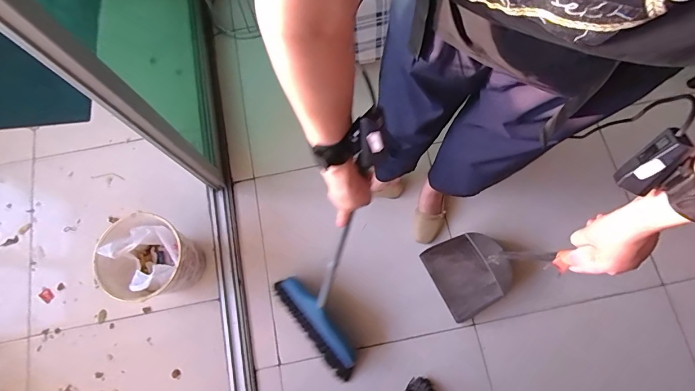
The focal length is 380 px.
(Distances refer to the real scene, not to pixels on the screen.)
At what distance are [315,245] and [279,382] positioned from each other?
0.429 metres

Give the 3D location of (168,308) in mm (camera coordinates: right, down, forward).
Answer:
(-580, 365, 1218)

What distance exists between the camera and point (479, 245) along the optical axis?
1161 mm

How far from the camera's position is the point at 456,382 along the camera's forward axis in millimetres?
1141

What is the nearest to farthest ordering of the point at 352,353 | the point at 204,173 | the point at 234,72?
the point at 352,353
the point at 204,173
the point at 234,72

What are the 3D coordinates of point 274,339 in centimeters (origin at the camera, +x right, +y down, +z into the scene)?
(-22.8, 44.8, 116.7)

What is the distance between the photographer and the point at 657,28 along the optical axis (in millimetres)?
223

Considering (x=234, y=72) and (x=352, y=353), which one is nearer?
(x=352, y=353)

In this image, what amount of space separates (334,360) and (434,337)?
1.045ft

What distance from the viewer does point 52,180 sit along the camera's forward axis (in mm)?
1379

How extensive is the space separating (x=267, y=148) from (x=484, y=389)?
1.072 m

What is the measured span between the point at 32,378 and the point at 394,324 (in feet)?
3.784

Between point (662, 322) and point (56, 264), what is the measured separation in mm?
1991

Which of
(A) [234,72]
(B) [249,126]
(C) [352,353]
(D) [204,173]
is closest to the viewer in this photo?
(C) [352,353]

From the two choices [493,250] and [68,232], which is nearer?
[493,250]

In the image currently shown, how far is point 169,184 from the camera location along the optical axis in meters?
1.468

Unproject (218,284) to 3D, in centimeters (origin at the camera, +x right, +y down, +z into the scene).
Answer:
(-42.0, 29.2, 122.5)

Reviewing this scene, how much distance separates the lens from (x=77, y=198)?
53.53 inches

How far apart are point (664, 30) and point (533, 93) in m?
0.281

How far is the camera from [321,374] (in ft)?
3.728

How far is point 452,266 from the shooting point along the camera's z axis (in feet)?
3.990

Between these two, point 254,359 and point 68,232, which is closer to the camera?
point 254,359

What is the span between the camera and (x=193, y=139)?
145.5cm
